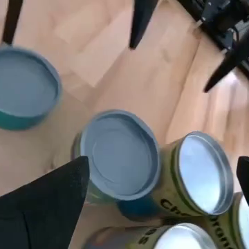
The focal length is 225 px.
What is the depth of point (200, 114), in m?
0.459
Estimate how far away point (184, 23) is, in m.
0.559
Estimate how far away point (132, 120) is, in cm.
17.0
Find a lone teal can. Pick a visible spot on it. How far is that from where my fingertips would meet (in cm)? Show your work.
Where the fingertips would meet: at (167, 164), depth ~ 10.9 cm
Lone teal can: at (17, 87), depth ~ 18.6 cm
Ahead = object depth - fingertip depth = 18.6 - 10.9 = 7.7 cm
Right of the fingertips ~ -11.8 cm
Down from the fingertips ~ -5.1 cm
Total distance = sqrt(ahead**2 + right**2 + down**2) = sqrt(7.7**2 + (-11.8)**2 + (-5.1)**2) = 15.0 cm
